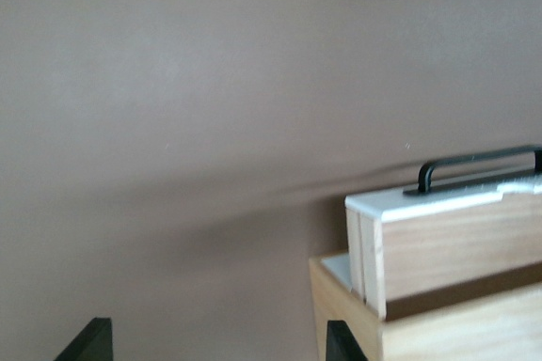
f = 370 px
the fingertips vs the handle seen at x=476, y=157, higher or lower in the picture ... Lower.
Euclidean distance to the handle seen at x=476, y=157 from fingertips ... 0.389m.
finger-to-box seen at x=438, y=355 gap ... 0.331m.
